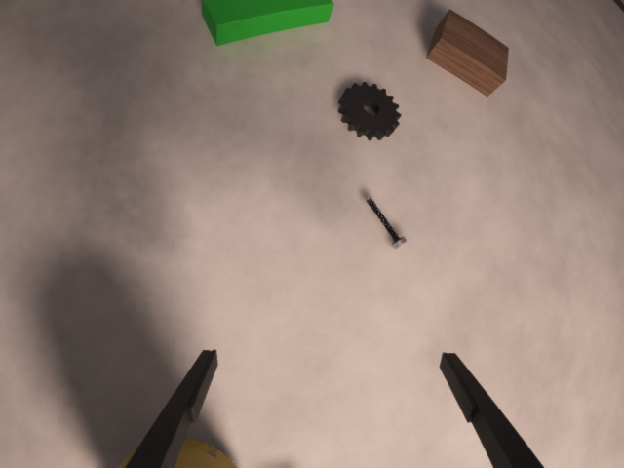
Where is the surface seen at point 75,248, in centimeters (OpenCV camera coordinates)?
(-13.5, 0.8, 17.9)

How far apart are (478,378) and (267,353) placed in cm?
14.1

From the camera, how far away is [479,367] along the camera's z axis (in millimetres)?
216

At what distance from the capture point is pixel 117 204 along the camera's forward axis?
0.624 ft

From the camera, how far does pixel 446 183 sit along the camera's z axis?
24.2 centimetres

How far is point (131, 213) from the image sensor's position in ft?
0.63

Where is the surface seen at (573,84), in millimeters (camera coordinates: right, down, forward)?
(304, -173, 324)

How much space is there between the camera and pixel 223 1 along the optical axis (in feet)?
0.70

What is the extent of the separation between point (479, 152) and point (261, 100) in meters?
0.17

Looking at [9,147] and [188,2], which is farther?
[188,2]

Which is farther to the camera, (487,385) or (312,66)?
(312,66)

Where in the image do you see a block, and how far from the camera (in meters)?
[260, 17], 0.218 meters

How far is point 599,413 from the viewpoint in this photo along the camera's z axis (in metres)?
0.23

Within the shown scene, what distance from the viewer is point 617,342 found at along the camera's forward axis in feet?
0.84

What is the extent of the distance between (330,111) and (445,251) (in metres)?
0.12

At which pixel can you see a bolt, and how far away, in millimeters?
(386, 224), 217 millimeters

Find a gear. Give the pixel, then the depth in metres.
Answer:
[364, 119], 0.230 metres

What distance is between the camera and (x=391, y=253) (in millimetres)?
220

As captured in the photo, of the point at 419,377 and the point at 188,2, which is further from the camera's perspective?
the point at 188,2

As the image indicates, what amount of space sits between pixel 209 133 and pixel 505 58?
0.818ft
